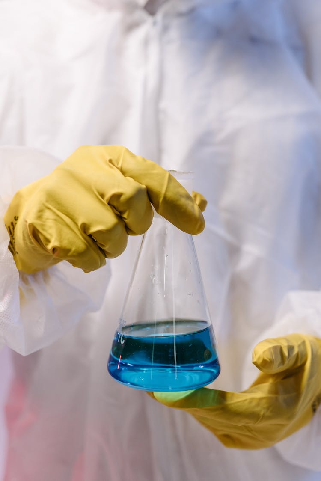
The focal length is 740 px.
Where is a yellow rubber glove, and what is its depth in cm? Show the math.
Pixel: (93, 209)
Endpoints: (8, 232), (199, 194)
Apparent size = √((199 - 8)² + (232 - 194)²) = 195 px
Real size ≈ 12.6 cm
Depth = focal length × real size / apparent size = 740 × 12.6 / 195 = 47.8 cm
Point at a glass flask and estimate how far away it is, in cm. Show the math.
Pixel: (165, 315)
Endpoints: (161, 390), (171, 171)
Apparent size = √((171 - 161)² + (390 - 171)²) = 219 px
Real size ≈ 14.8 cm
Depth = focal length × real size / apparent size = 740 × 14.8 / 219 = 50.0 cm
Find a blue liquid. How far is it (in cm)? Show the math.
Pixel: (164, 356)
Endpoints: (108, 359), (216, 354)
Apparent size = √((216 - 108)² + (359 - 354)²) = 108 px
Real size ≈ 7.0 cm
Depth = focal length × real size / apparent size = 740 × 7.0 / 108 = 48.0 cm
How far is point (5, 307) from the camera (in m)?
0.502
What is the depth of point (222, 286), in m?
0.627
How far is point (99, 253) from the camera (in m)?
0.485
